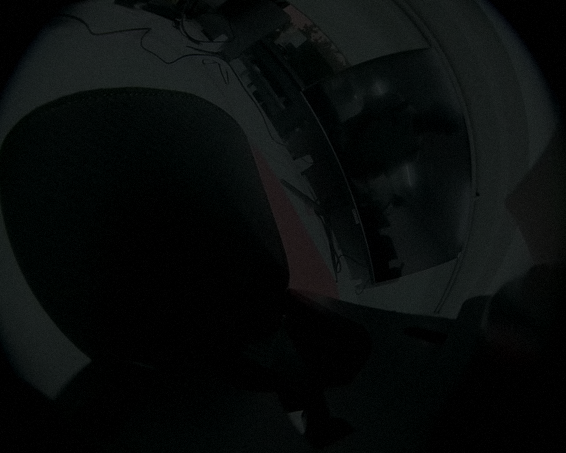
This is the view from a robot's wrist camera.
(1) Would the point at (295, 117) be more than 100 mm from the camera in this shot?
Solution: yes
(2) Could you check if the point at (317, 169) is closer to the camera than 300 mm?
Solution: no
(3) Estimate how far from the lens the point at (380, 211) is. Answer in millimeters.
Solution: 294 mm
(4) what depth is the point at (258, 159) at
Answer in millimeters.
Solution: 221 mm
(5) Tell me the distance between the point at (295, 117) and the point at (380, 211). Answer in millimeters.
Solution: 354 mm
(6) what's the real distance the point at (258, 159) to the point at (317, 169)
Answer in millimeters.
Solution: 231 mm
